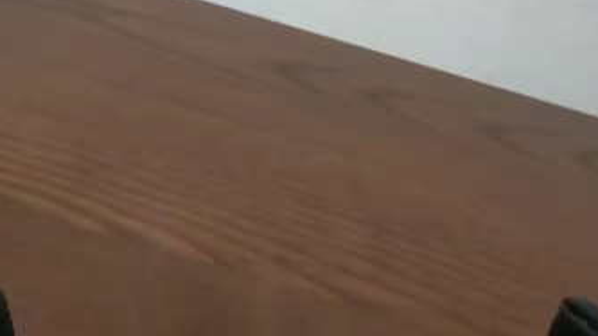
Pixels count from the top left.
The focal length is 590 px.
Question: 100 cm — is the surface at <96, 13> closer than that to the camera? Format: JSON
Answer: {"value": true}

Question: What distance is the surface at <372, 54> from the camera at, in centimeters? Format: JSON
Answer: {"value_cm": 61.2}

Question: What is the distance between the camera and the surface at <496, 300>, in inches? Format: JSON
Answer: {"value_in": 14.4}

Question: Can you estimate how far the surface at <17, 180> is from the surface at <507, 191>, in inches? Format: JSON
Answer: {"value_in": 13.9}

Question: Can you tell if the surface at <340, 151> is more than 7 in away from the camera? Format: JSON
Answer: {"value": true}

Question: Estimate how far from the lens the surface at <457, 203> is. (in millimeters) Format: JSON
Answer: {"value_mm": 436}

